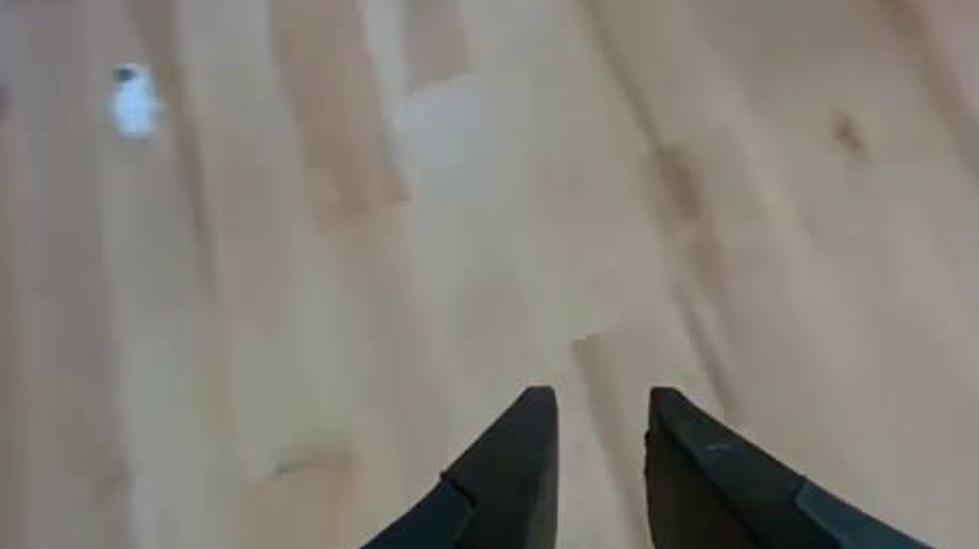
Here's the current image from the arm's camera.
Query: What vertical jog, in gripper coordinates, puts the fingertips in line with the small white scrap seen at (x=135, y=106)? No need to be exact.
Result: 3 centimetres up.
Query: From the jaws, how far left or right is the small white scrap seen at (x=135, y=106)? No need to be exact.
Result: 20 centimetres left.
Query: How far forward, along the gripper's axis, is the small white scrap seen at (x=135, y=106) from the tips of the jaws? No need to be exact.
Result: 23 centimetres.
